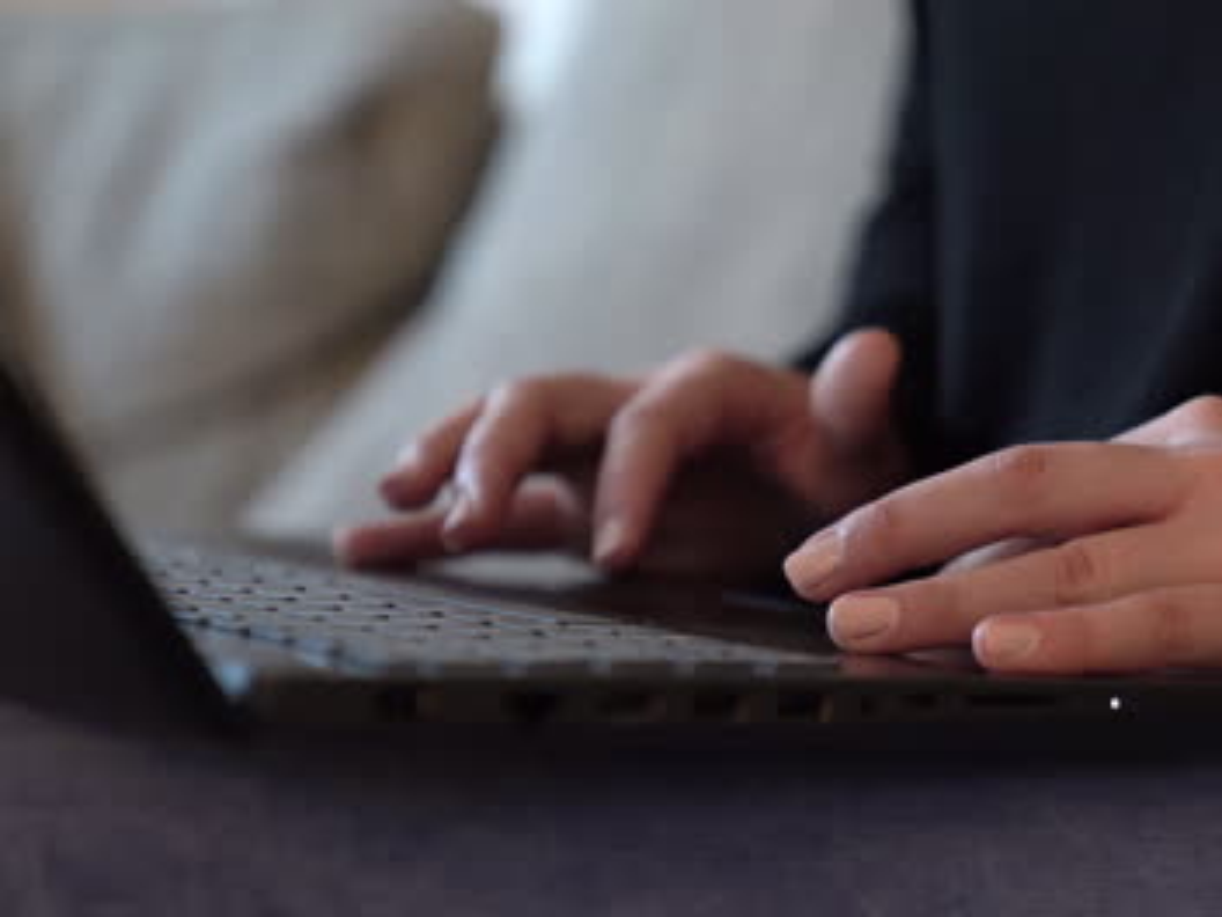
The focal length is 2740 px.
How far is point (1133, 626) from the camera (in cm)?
65.4
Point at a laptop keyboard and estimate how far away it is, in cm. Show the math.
Position in the image: (428, 623)
Edges: (151, 574), (824, 665)
Apparent span = √((824 - 151)² + (665 - 574)²) = 679 px
Physical span ≈ 15.5 cm
Distance = focal length × physical span / apparent span = 2740 × 15.5 / 679 = 62.5 cm
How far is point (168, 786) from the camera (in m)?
0.584
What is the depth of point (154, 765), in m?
0.588
